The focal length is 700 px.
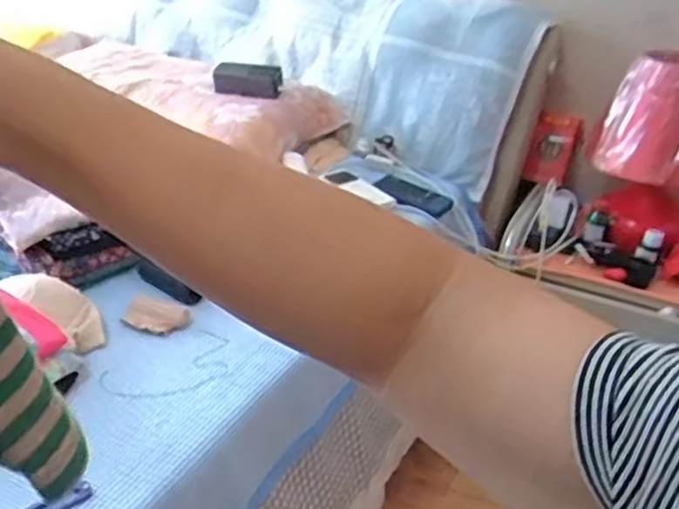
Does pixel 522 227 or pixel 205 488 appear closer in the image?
pixel 205 488

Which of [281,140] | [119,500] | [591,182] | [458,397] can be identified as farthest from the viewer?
[591,182]

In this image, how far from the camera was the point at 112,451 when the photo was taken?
2.360 feet

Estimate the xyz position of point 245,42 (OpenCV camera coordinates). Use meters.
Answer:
(-0.223, -0.502, 1.652)

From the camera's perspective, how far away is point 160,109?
1336mm

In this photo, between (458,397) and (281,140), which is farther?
(281,140)

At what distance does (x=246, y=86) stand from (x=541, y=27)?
1.885ft

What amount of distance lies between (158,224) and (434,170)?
1068 millimetres

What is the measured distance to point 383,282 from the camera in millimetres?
354

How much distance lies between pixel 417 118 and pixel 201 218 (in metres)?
1.102

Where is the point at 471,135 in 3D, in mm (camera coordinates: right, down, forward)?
(258, -233, 1367)

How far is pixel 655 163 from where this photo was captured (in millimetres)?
1204

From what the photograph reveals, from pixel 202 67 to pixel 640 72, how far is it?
856 millimetres

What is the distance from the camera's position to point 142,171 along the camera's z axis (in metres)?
0.318

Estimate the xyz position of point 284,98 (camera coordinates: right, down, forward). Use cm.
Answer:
(-10.7, -30.5, 136.1)

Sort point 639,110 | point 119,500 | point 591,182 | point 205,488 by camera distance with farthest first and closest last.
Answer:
point 591,182 → point 639,110 → point 205,488 → point 119,500

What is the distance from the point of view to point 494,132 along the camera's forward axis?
4.489ft

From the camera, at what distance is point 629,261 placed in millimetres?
1247

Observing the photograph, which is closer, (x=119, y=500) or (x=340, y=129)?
(x=119, y=500)

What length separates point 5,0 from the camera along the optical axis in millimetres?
1915

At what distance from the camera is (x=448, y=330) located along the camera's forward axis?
0.345m

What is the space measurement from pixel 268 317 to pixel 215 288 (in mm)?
31

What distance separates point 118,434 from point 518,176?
1.010m
